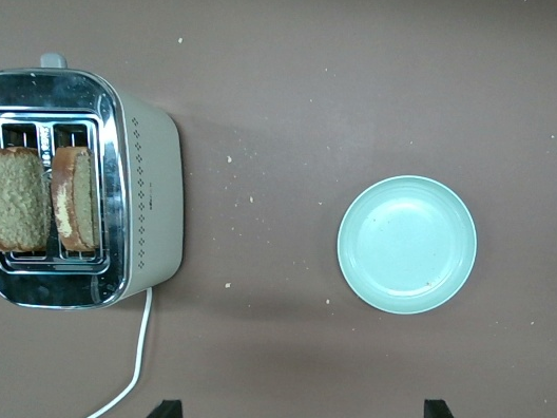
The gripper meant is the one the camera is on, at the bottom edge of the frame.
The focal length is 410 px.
Tell me the up/down offset of the bread slice at (18, 186) relative to the end effector's line of sight in the wrist image. Roughly is fine. Answer: Looks like 11 cm up.
If the gripper moves 57 cm in the direction it points, is it still short of the bread slice at (18, 186), or not? Answer: Nope.
The toaster — how far ahead of the fingertips along the approach axis? Roughly is fine. Answer: Looks like 26 cm.
